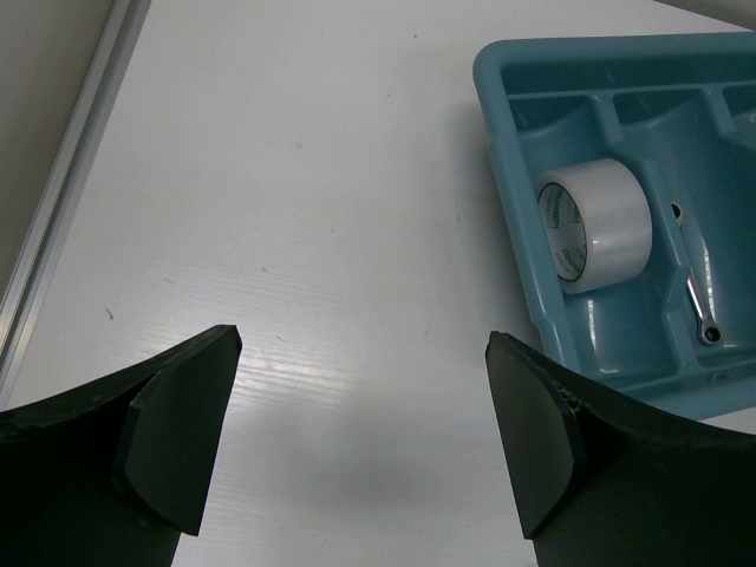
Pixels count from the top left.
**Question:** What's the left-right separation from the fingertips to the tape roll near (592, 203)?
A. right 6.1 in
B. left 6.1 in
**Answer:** A

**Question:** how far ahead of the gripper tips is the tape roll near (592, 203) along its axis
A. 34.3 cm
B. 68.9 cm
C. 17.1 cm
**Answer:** C

